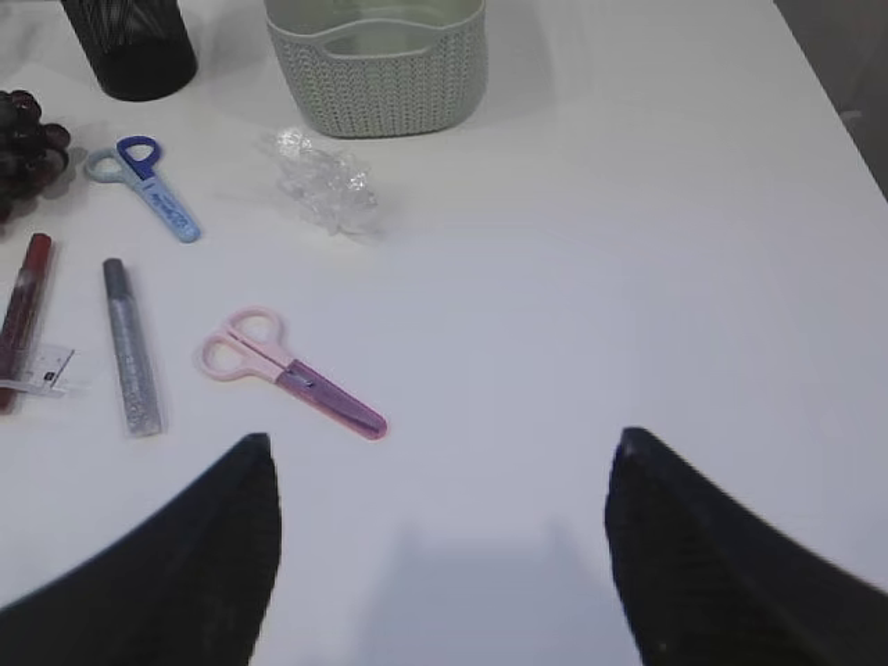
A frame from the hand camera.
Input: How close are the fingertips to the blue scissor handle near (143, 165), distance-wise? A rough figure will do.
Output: That's about 18 inches.
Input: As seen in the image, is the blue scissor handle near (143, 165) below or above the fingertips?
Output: In the image, the blue scissor handle near (143, 165) is above the fingertips.
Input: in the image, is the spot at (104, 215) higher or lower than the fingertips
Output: The spot at (104, 215) is higher in the image.
